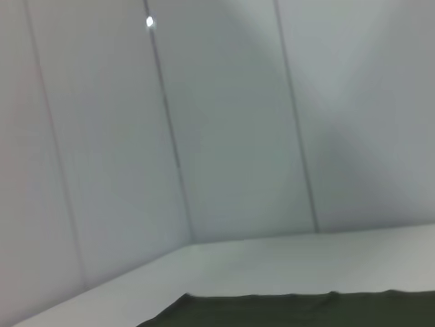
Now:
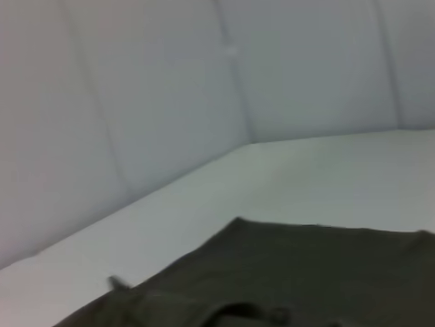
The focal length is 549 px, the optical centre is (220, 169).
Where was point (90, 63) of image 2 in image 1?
[62, 167]
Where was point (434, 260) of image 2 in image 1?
[341, 308]
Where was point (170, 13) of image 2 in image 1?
[129, 132]
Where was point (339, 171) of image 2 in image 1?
[268, 261]
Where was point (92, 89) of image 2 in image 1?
[62, 189]
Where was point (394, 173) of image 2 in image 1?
[311, 261]
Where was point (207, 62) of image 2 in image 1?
[156, 173]
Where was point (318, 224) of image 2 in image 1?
[255, 294]
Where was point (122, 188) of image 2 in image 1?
[79, 276]
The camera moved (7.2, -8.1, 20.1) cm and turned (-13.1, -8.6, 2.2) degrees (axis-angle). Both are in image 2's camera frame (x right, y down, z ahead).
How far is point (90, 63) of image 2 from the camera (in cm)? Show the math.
Same point in image 1: (62, 167)
Lens distortion: small
Corrected for the turn = (62, 167) rotated by (13.1, 8.6, -2.2) degrees = (143, 46)
Disparity in x = 143 - 90 = 53 px
Pixels from centre = 143 - 220 = -77 px
Depth = (focal length × move right - pixels from centre × move ahead) / disparity = (549 × 7.2 - (-77) × 20.1) / 53 = (3952.8 - (-1547.7)) / 53 = 5500.5 / 53 = 103.8 cm
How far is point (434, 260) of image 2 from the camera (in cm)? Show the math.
Same point in image 1: (341, 308)
Lens distortion: small
Corrected for the turn = (341, 308) rotated by (13.1, 8.6, -2.2) degrees = (429, 176)
Disparity in y = 176 - 260 = -84 px
Pixels from centre = 176 - 169 = 7 px
Depth = (focal length × move down - pixels from centre × move ahead) / disparity = (549 × (-8.1) - 7 × 20.1) / (-84) = (-4446.9 - 140.7) / (-84) = -4587.6 / (-84) = 54.6 cm
